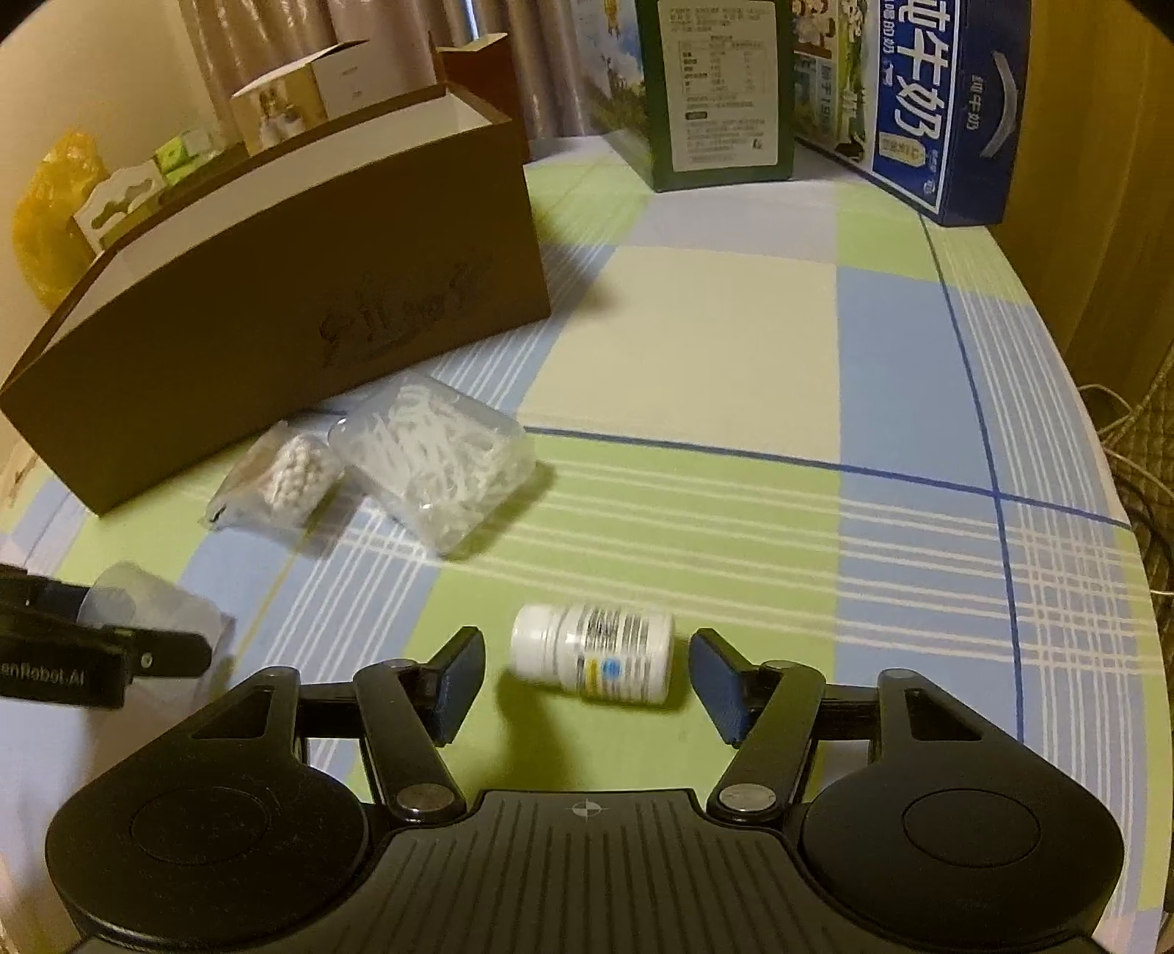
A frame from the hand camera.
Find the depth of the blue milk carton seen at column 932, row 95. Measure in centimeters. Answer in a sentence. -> The blue milk carton seen at column 932, row 95 has a depth from the camera of 26.2 cm.
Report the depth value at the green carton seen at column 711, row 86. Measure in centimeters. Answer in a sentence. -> Along the camera's viewing axis, the green carton seen at column 711, row 86 is 32.2 cm out.
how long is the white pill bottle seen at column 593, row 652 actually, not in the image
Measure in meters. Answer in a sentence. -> Physically, the white pill bottle seen at column 593, row 652 is about 0.042 m in length.
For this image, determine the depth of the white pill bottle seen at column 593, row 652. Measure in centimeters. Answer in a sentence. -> From the viewpoint of this photo, the white pill bottle seen at column 593, row 652 is 13.6 cm away.
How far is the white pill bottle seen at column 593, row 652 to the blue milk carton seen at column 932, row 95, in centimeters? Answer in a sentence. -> From the white pill bottle seen at column 593, row 652 to the blue milk carton seen at column 932, row 95 it is 45.3 cm.
